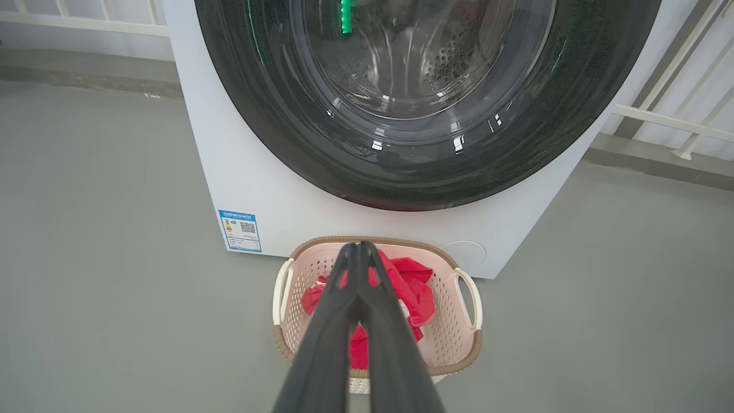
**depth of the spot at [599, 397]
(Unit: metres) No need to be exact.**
About 0.44 m from the camera.

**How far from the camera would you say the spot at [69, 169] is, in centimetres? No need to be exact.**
63 cm, roughly.

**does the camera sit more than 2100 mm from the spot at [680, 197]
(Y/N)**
N

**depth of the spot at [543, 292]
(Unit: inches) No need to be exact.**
The depth is 23 in.

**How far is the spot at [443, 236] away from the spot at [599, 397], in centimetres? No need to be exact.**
My estimate is 36 cm.

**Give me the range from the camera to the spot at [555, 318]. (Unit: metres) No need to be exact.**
0.55 m from the camera.

